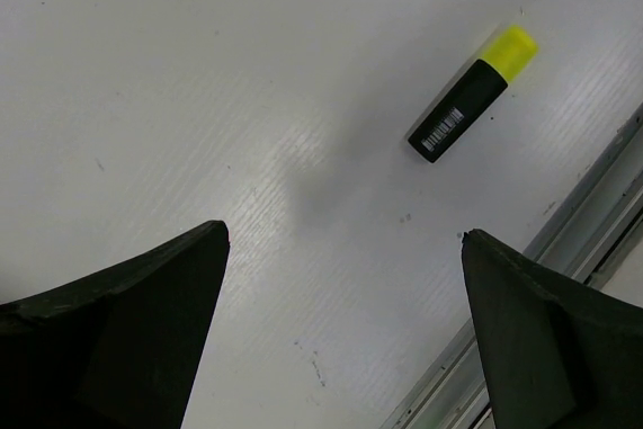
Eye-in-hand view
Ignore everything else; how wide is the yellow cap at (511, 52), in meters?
0.033 meters.

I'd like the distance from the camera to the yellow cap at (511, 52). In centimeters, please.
29.1 centimeters.

